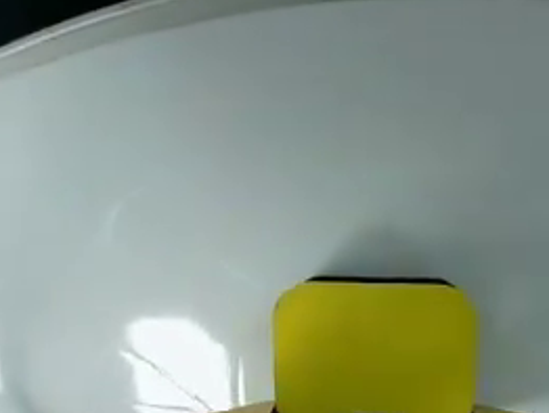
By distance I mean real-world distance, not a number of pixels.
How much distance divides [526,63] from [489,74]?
1.3cm

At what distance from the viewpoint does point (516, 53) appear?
11.5cm

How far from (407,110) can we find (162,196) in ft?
0.265

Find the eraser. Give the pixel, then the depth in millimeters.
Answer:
(374,359), 92 millimeters

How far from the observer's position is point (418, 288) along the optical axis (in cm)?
9.3

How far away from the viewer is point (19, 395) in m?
0.156

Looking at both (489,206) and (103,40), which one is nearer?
(489,206)

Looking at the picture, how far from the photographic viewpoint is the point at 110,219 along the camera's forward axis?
145 millimetres

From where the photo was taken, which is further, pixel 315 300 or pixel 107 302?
pixel 107 302

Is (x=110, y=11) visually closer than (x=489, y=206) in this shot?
No

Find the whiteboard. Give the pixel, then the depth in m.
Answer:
(114, 189), 0.145 m

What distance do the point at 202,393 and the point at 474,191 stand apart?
106 millimetres

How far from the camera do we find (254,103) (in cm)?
13.4

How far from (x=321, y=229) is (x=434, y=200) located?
0.111ft

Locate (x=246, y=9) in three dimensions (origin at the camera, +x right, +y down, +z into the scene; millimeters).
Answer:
(-12, -65, 137)

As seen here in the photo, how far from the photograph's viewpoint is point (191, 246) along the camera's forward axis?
137mm

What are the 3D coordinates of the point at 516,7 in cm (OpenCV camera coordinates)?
(7.4, -6.5, 11.5)

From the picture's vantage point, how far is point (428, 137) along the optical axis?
121mm

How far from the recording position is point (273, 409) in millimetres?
96
